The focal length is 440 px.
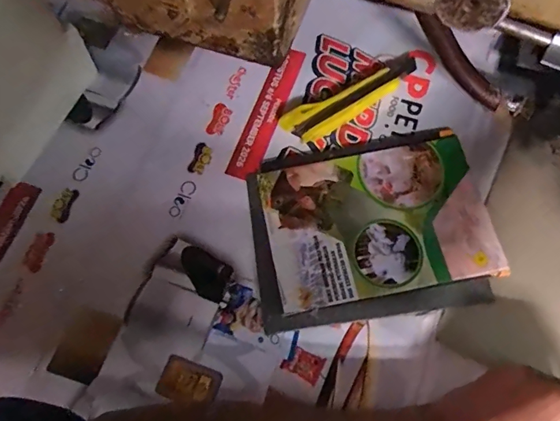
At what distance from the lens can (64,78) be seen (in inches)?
17.78

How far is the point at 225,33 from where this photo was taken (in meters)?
0.275

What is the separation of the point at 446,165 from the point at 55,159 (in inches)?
16.13

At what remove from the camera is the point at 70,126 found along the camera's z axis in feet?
1.564

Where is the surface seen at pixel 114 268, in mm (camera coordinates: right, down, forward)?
(-162, 56, 430)

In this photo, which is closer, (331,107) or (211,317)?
(211,317)

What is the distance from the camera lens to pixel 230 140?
1.543 ft

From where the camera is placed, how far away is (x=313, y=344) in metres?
0.393

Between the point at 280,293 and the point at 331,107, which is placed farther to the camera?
the point at 331,107

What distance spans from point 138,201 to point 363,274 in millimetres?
237

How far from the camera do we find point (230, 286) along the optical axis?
41.4 centimetres

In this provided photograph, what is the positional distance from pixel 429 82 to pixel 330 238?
217mm

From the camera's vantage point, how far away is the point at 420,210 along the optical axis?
0.434 metres

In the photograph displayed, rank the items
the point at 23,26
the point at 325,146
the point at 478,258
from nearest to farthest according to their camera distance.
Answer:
the point at 23,26
the point at 478,258
the point at 325,146

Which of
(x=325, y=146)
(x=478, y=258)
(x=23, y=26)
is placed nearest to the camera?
(x=23, y=26)

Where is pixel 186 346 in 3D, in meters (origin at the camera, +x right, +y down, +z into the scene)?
(-0.085, 0.123, 0.398)

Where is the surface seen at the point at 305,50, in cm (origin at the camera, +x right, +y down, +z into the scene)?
(2.9, -18.7, 51.2)

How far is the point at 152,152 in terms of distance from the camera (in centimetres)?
46.6

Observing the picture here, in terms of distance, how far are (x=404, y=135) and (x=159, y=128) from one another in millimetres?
266

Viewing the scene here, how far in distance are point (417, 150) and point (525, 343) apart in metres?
0.209

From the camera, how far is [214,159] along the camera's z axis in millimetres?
464

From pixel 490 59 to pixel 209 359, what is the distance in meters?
0.443

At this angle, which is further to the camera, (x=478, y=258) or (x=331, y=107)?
(x=331, y=107)
